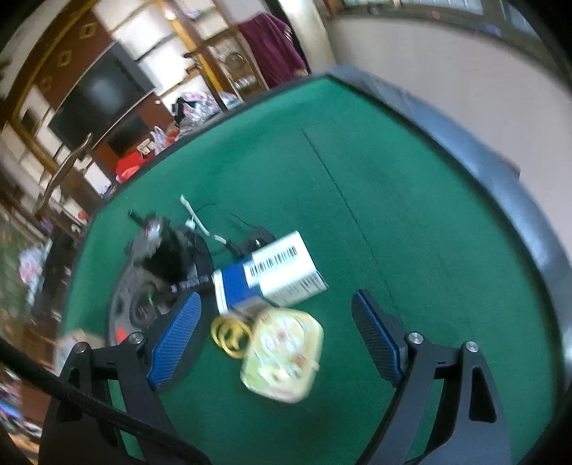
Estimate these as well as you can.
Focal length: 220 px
Prompt: pixel (250, 385) further than 6 cm from cam
Response: Yes

Prompt: Which one is less deep in the scene, the cream square case at (282, 354) or pixel (252, 241)? Answer in a sentence.
Response: Weighing the cream square case at (282, 354) against pixel (252, 241) for camera distance, the nearer is the cream square case at (282, 354).

Prompt: Depth to the blue-white carton at (272, 274), please. Answer in a sentence.
Response: The photo places the blue-white carton at (272, 274) at a depth of 14.1 cm.

Prompt: Estimate how far from the lens pixel (333, 371) is. Tell me briefly.
Response: Pixel (333, 371) lies at roughly 12.1 cm from the camera.

Prompt: How far into the scene is pixel (208, 133), counting from the camera? Tell me briefly.
Response: The distance between the lens and pixel (208, 133) is 42.5 cm.

